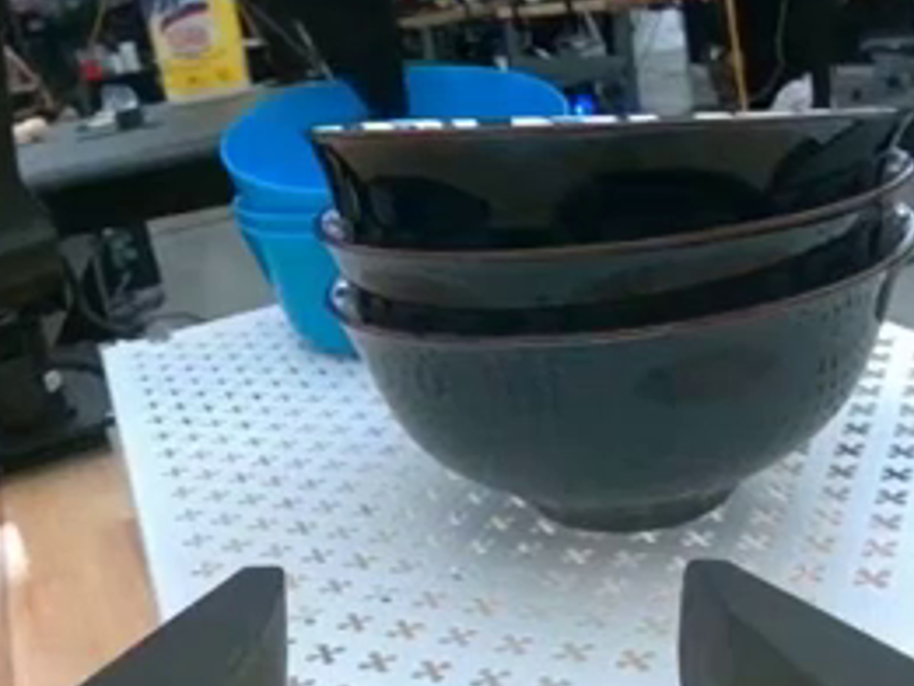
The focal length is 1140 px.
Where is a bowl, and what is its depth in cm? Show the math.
Pixel: (611, 425)
Edges: (397, 419), (866, 361)
Span in the image = sqrt((866 - 397)^2 + (419 - 361)^2) = 473 px
True span: about 8.8 cm
Distance from the camera = focal length * true span / span in the image = 1140 * 8.8 / 473 = 21.2 cm
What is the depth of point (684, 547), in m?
0.231
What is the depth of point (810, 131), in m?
0.182
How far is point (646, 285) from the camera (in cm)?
18.4
